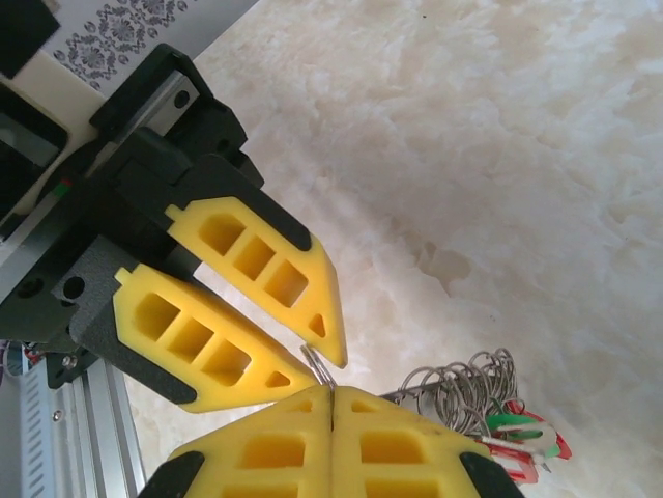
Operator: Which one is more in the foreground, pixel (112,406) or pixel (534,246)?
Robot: pixel (534,246)
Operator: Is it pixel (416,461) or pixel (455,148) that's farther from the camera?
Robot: pixel (455,148)
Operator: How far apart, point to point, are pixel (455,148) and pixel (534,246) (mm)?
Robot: roughly 105 millimetres
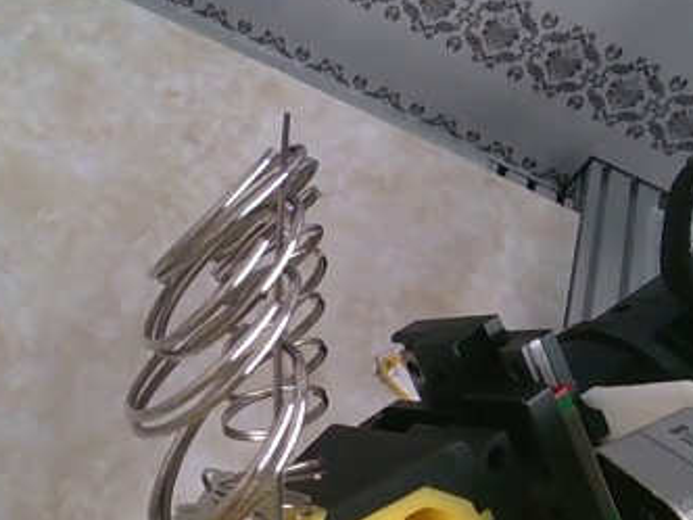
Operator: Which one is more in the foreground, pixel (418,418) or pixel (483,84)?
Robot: pixel (418,418)
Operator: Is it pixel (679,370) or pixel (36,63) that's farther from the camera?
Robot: pixel (36,63)
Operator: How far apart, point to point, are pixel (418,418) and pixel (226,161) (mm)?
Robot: roughly 441 millimetres
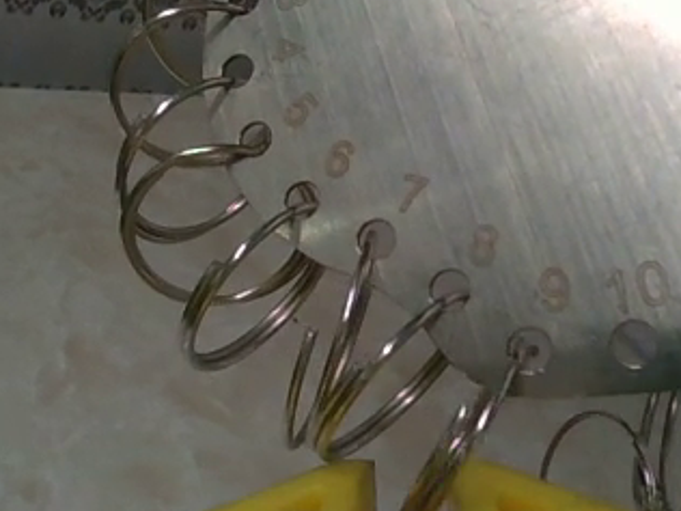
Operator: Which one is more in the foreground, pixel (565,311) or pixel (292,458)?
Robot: pixel (565,311)
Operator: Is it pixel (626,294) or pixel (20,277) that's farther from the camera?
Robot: pixel (20,277)
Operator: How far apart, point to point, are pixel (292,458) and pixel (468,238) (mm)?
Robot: roughly 383 millimetres
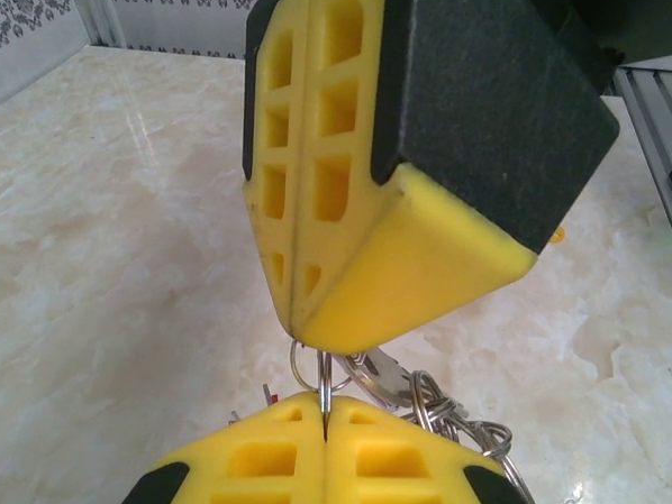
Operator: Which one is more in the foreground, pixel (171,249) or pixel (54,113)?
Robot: pixel (171,249)
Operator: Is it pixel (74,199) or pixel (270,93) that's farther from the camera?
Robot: pixel (74,199)
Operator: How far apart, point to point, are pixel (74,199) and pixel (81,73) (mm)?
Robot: roughly 276 millimetres
